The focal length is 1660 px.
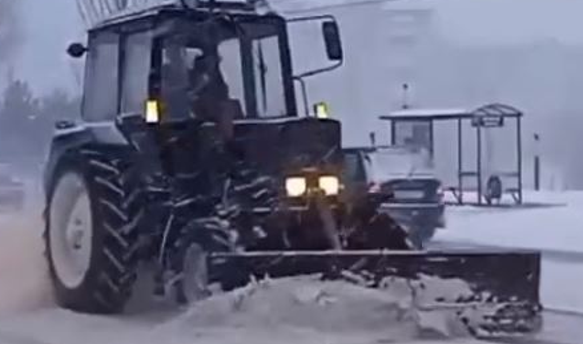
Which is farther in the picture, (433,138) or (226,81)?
(433,138)

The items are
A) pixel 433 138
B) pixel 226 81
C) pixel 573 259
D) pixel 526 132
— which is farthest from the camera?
pixel 526 132

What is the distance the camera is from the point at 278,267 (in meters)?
12.3

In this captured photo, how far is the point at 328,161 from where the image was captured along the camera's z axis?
1363cm

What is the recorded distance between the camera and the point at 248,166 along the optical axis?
13.5 m

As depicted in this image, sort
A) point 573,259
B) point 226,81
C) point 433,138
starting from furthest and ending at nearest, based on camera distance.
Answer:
point 433,138 → point 573,259 → point 226,81

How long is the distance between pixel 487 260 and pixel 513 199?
3011 cm

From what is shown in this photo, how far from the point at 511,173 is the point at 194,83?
31.2 meters

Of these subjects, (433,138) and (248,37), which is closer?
(248,37)

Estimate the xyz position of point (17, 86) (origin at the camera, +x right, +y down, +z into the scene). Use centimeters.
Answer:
(-975, -305, 5969)

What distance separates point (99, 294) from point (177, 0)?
2577 mm

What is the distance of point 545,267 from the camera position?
21.1 metres

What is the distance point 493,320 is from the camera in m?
12.5

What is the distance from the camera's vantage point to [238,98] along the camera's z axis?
14252mm

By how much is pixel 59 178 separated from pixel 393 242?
3.31 m

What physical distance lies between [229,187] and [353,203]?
1.00m

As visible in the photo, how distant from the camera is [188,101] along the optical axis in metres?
14.0

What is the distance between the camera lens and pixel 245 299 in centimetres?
1216

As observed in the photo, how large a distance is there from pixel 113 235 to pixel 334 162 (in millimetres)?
1888

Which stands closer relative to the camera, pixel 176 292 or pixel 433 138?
pixel 176 292

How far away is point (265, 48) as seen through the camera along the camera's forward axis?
47.6ft

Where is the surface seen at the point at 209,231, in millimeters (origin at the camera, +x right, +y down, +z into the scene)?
(-625, 457, 12768)

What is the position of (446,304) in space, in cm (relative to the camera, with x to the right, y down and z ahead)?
(115, 99, 1231)
